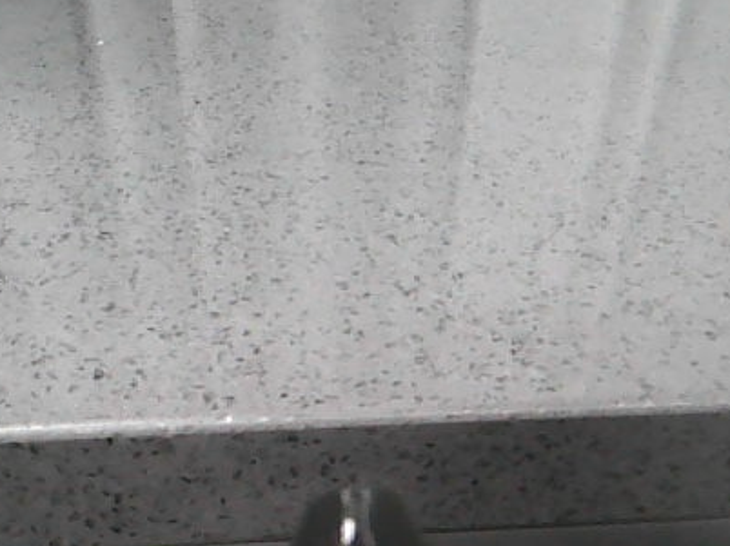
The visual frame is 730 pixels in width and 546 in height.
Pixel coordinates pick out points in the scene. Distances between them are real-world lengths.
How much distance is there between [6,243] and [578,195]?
171 millimetres

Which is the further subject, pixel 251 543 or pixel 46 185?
pixel 46 185

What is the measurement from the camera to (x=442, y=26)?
0.408 m

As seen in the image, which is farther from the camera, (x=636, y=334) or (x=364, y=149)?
(x=364, y=149)

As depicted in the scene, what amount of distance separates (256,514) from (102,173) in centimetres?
13.1

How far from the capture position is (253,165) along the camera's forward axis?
0.952 ft

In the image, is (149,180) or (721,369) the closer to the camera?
(721,369)

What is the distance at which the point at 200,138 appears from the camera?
30.5cm

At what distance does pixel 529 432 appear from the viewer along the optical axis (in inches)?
7.90

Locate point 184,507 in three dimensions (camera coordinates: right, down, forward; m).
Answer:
(-0.041, 0.054, 0.201)

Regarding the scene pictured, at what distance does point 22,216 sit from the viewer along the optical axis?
25.9 centimetres

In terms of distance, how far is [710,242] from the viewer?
26.1cm

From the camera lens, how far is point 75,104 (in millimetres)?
324

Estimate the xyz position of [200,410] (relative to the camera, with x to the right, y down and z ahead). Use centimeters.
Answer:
(-3.6, 3.1, 19.5)

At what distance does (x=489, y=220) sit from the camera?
267mm

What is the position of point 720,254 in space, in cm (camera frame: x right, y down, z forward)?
(10.1, -0.5, 25.5)

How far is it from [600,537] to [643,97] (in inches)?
7.55

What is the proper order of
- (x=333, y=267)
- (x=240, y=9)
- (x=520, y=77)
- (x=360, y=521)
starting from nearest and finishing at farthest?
1. (x=360, y=521)
2. (x=333, y=267)
3. (x=520, y=77)
4. (x=240, y=9)

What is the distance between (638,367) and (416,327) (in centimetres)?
5.4

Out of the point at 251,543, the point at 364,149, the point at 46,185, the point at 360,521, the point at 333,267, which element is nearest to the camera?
the point at 360,521

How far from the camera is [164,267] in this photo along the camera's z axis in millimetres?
241

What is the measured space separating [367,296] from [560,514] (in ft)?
0.238

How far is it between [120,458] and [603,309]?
0.126m
